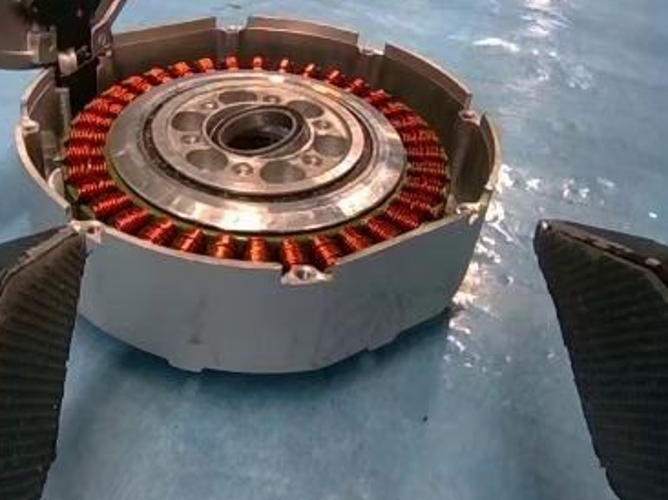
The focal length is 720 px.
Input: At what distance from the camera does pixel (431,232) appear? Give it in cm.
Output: Around 11.8 centimeters
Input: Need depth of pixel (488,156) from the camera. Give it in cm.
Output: Around 14.0 centimeters
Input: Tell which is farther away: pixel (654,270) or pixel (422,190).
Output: Pixel (422,190)
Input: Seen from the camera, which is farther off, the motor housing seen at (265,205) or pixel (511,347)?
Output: Pixel (511,347)
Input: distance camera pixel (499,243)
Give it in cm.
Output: Around 16.9 centimeters
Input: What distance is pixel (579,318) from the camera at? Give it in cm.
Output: Around 10.0 centimeters
